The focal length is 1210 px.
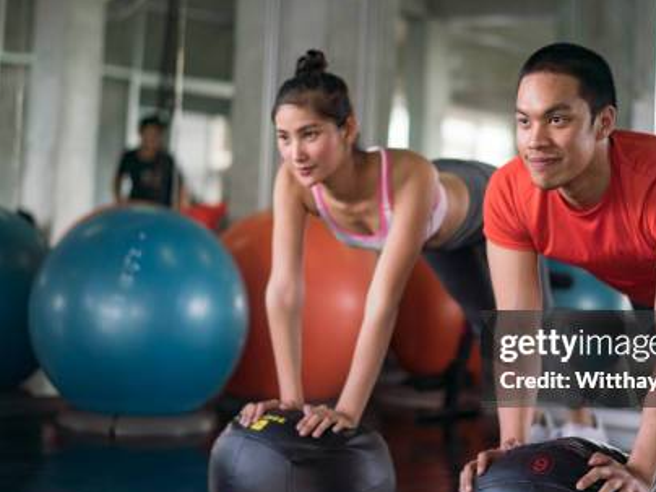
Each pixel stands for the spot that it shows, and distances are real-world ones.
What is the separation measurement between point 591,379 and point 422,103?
303 cm

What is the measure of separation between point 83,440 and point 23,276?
0.94 m

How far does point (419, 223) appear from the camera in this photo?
303cm

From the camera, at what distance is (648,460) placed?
2221 millimetres

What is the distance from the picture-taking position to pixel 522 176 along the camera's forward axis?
252cm

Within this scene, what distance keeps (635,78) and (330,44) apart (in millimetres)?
1586

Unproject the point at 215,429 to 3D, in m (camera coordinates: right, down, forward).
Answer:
(-0.44, 0.72, 4.82)

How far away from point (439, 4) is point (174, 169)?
1.86 meters

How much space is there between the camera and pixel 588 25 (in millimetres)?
5831

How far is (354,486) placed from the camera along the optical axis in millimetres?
2689

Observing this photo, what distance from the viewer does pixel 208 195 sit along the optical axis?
7046mm

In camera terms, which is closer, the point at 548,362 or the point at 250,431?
the point at 250,431

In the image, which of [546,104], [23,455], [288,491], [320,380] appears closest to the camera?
[546,104]

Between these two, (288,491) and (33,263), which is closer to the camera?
(288,491)

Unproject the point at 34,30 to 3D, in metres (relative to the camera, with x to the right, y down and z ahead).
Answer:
(-1.70, -1.25, 7.14)

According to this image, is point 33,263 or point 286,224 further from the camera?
point 33,263

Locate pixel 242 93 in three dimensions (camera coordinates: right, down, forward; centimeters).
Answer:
(-44, -79, 634)

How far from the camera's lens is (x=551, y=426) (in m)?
4.33

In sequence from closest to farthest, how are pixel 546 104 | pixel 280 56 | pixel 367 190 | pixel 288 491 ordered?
pixel 546 104 < pixel 288 491 < pixel 367 190 < pixel 280 56

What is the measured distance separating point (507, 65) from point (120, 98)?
92.2 inches

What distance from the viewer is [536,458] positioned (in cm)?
231

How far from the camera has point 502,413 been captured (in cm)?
258

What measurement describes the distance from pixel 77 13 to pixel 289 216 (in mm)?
4654
